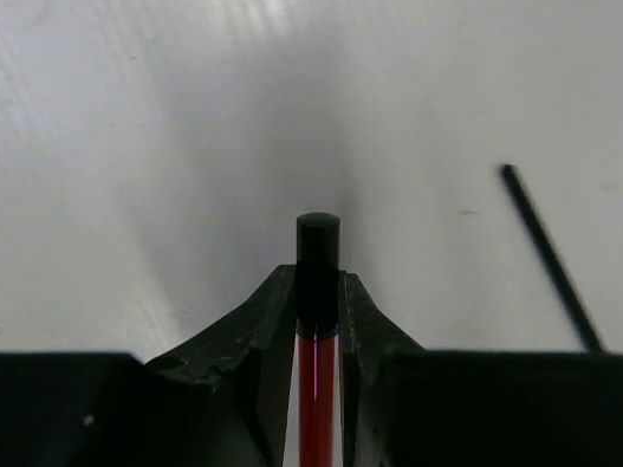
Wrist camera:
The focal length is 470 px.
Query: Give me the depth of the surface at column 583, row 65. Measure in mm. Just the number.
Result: 174
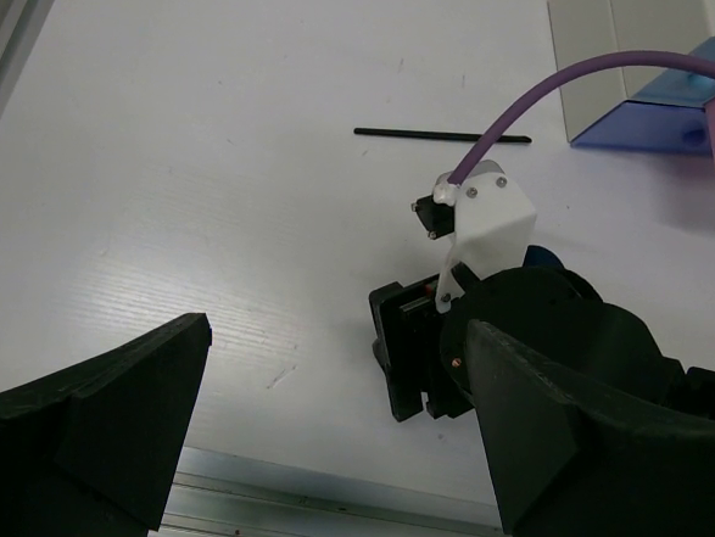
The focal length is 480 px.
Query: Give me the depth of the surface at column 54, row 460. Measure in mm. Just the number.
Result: 74
